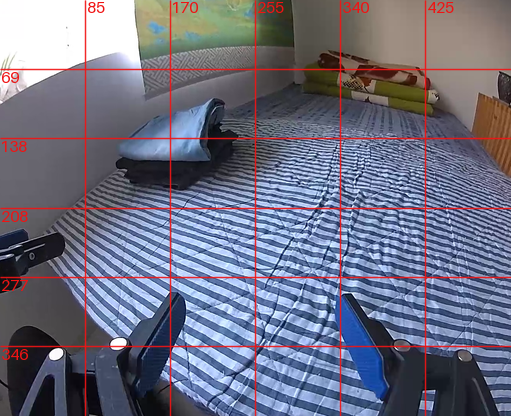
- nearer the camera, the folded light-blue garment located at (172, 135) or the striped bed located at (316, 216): the striped bed
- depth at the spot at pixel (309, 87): 1426 millimeters
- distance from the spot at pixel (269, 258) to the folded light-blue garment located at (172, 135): 416 millimeters
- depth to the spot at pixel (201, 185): 560 millimeters
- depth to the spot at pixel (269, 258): 354 millimeters
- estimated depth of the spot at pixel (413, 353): 60 millimeters
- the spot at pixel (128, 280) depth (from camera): 344 millimeters
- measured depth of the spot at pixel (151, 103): 762 millimeters
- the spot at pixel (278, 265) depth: 342 millimeters
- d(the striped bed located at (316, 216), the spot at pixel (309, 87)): 1318 millimeters
